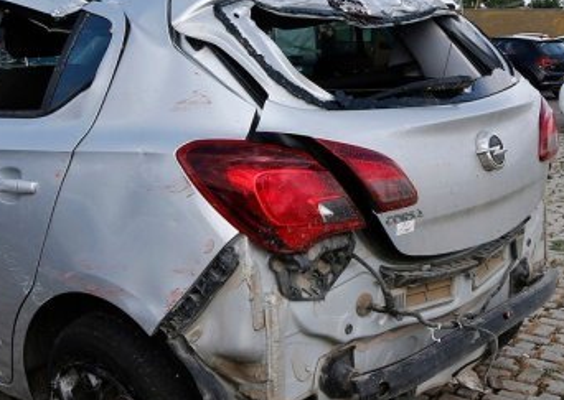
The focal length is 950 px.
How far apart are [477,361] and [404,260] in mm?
526

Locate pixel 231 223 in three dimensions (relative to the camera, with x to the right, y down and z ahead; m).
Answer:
(-0.13, 0.06, 2.46)

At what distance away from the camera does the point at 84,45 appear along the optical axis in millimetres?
2998

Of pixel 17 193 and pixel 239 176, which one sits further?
pixel 17 193

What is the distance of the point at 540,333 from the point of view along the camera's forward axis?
15.6 feet

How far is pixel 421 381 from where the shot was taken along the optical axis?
9.04ft

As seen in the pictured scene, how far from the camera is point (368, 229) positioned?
102 inches

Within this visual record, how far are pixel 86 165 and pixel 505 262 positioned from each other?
145cm

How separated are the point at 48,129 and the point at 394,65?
4.27ft

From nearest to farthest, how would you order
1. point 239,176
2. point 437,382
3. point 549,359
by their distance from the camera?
point 239,176 < point 437,382 < point 549,359

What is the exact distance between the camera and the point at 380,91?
317 cm

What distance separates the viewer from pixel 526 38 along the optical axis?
2122cm

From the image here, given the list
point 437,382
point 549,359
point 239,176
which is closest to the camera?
point 239,176

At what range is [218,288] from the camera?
97.6 inches

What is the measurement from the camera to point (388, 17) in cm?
322

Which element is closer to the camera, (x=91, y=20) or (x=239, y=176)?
(x=239, y=176)

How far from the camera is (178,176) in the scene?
8.31 feet

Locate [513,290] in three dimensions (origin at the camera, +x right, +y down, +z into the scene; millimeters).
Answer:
(796, 306, 3351)

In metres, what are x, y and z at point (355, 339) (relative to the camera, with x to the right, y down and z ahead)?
(0.20, 0.37, 2.63)

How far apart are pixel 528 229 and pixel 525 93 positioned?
0.50 m

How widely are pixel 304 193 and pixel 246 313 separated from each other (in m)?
0.34

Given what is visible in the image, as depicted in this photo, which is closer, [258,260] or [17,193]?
[258,260]

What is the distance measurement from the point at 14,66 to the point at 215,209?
1.28 m
